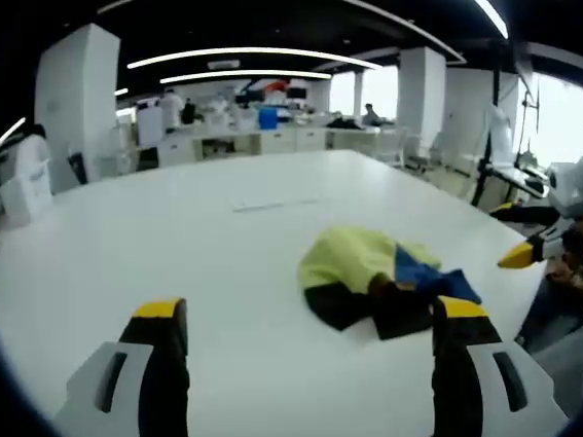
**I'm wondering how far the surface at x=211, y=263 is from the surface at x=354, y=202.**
40.6 cm.

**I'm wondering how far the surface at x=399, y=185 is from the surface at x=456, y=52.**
451.2 cm.

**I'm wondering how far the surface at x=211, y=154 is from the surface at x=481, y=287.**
476.4 cm.

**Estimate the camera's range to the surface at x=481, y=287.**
26.3 cm.

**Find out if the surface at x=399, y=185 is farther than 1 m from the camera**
No.

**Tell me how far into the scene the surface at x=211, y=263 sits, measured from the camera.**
36.0 cm.

